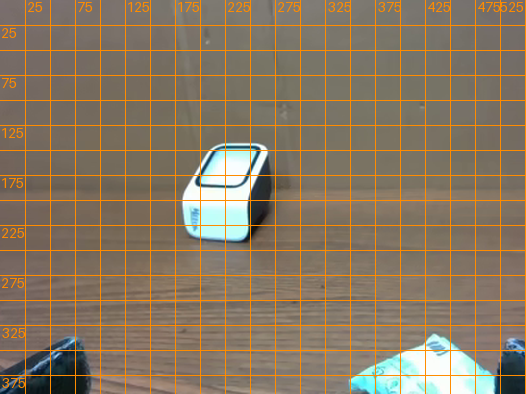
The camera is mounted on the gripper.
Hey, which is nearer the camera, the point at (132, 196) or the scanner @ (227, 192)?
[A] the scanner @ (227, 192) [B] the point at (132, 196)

[A] the scanner @ (227, 192)

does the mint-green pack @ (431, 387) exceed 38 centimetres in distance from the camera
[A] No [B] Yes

[A] No

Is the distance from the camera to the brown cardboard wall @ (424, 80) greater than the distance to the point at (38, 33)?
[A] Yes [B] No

[B] No

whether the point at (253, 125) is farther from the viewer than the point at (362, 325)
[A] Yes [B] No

[A] Yes

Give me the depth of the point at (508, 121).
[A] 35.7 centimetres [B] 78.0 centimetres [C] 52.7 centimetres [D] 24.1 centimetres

[C] 52.7 centimetres

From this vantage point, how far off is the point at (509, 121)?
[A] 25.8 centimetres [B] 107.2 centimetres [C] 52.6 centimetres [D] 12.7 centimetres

[C] 52.6 centimetres

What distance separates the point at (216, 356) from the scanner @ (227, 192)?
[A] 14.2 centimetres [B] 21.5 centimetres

[B] 21.5 centimetres

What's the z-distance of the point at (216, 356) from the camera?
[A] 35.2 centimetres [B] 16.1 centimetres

[A] 35.2 centimetres

